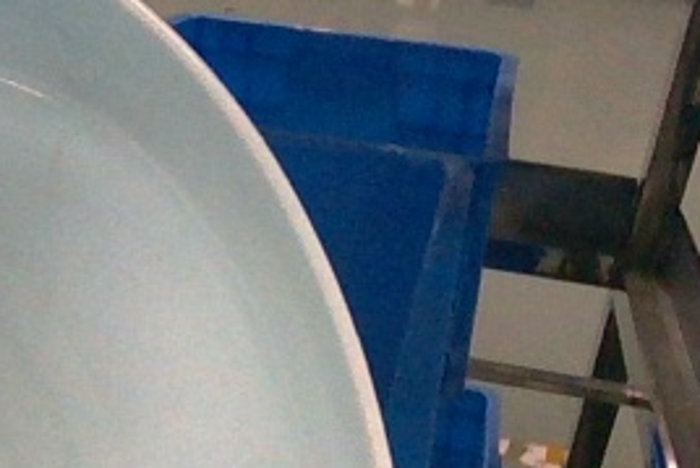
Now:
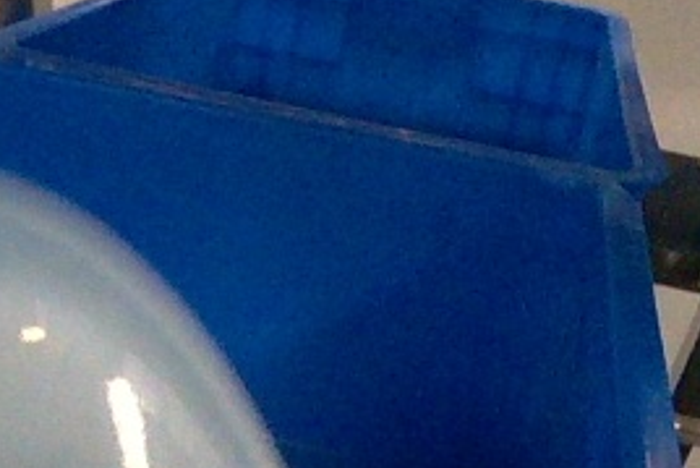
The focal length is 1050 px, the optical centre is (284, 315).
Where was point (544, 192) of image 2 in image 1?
[406, 169]
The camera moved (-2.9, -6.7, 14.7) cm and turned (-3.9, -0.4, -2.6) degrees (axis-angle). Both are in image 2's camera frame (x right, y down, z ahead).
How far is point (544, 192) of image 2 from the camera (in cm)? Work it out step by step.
In image 1: (406, 169)
Lens distortion: small
With the camera's turn undone = (406, 169) rotated by (3.9, 0.4, 2.6) degrees = (423, 101)
Shift in x = 423 - 544 = -121 px
Pixels from centre = 423 - 284 = 139 px
Depth = (focal length * move right - pixels from centre * move ahead) / shift = (1050 * (-2.9) - 139 * 14.7) / (-121) = (-3045 - 2043.3) / (-121) = -5088.3 / (-121) = 42.1 cm
